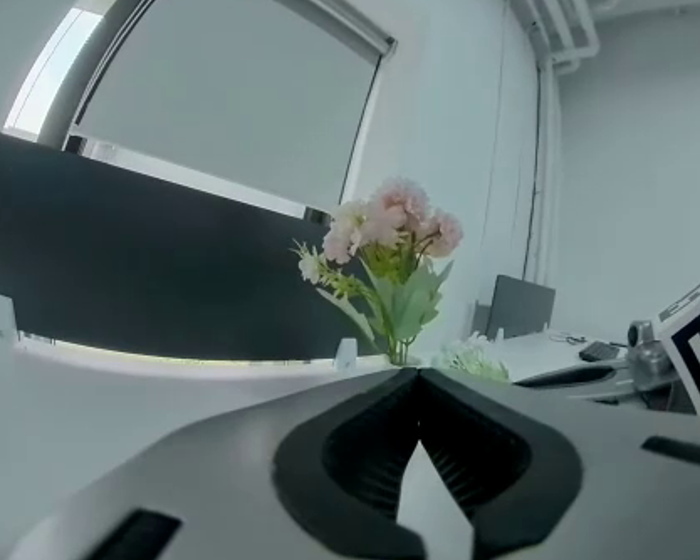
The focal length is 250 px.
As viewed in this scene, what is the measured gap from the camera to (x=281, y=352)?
16.85 inches

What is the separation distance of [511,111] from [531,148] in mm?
321

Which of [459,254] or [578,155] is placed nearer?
[459,254]

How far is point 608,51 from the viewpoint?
0.789m

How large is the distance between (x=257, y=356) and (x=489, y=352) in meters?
0.647

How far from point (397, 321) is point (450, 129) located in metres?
0.781

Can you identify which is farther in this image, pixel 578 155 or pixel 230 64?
pixel 578 155

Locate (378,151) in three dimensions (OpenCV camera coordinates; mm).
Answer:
(69, -363, 661)

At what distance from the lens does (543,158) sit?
3.649ft

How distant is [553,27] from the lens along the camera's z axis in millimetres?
866

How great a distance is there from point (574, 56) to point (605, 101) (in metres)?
0.403

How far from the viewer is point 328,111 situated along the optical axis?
0.657 metres

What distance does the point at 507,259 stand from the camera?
1.036m

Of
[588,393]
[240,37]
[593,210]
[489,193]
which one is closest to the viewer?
[588,393]

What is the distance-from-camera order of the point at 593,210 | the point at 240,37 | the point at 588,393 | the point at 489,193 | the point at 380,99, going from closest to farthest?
the point at 588,393 < the point at 240,37 < the point at 380,99 < the point at 489,193 < the point at 593,210

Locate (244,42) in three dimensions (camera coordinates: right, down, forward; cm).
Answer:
(-31.4, -58.9, 49.4)

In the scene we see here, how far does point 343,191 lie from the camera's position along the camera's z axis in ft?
2.425

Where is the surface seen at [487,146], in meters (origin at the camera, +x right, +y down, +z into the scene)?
(0.544, -0.547, 0.838)

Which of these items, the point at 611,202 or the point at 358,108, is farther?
the point at 611,202

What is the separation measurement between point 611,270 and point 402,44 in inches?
62.89

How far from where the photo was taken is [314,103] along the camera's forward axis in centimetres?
63.1

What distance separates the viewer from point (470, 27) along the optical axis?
0.687 meters

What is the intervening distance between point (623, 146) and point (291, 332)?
2.028 meters
